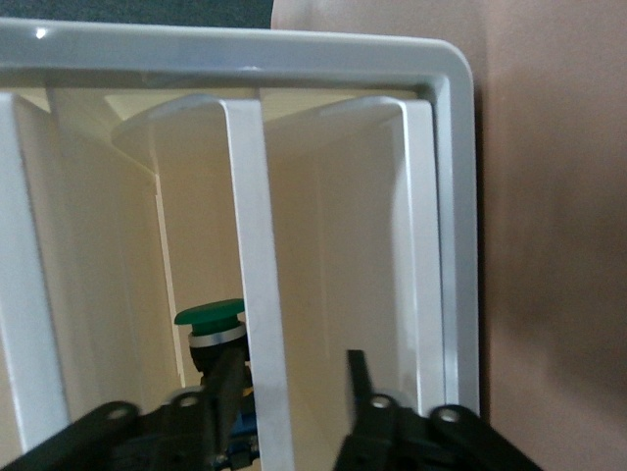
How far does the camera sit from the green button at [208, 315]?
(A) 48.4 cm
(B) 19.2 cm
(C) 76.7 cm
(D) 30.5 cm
B
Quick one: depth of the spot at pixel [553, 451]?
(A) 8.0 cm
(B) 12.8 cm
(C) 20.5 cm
B
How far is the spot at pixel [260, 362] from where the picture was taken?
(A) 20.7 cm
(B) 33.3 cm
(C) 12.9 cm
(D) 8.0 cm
C
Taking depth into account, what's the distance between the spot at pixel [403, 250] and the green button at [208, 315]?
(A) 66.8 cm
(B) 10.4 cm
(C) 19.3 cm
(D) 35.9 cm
B
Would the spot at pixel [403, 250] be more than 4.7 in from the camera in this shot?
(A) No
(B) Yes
B
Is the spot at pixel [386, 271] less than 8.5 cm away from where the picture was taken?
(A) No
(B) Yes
A
